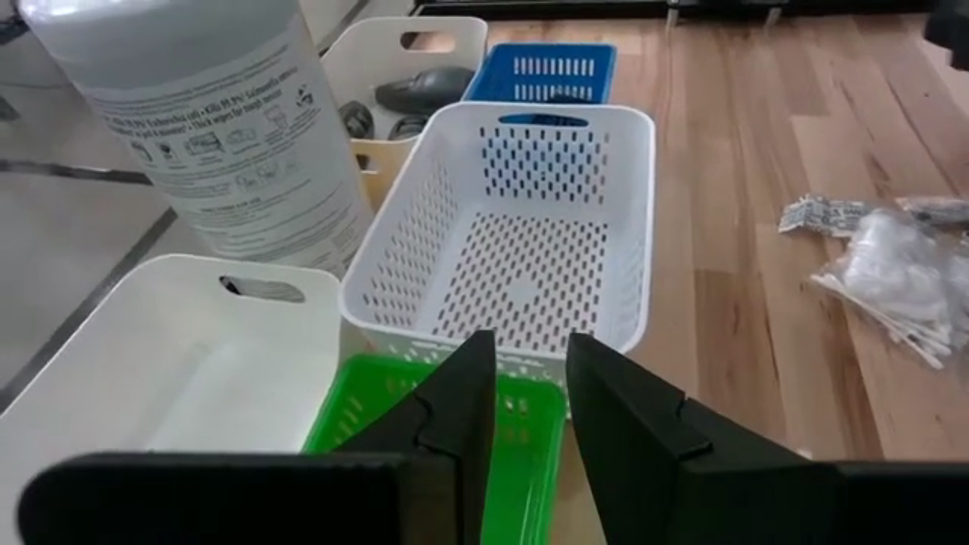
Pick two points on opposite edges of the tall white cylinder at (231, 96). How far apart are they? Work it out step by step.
True size ≈ 10.3 cm
Edges: (143, 169), (310, 33)
Apparent size = √((310 - 143)² + (169 - 33)²) = 215 px
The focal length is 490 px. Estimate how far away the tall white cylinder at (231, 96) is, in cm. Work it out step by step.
Depth = focal length × true size / apparent size = 490 × 10.3 / 215 = 23.5 cm
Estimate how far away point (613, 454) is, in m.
0.078
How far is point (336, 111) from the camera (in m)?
0.271
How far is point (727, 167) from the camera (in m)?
0.405
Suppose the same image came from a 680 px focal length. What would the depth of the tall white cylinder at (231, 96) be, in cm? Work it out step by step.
Depth = focal length × true size / apparent size = 680 × 10.3 / 215 = 32.6 cm
